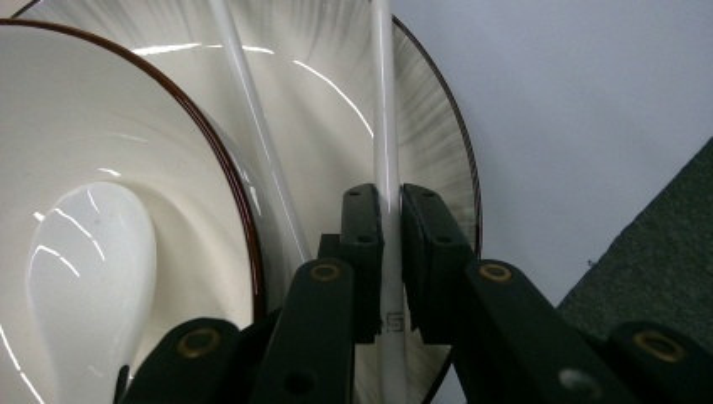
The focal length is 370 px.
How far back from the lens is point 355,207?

~93 millimeters

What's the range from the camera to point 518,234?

~136 millimeters

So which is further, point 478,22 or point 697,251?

point 697,251

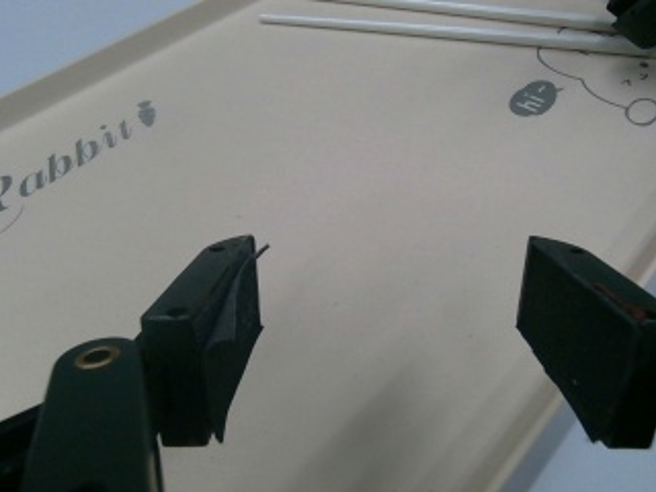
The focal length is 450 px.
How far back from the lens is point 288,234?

~180 millimeters

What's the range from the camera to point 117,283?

~172 millimeters

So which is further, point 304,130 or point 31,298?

point 304,130

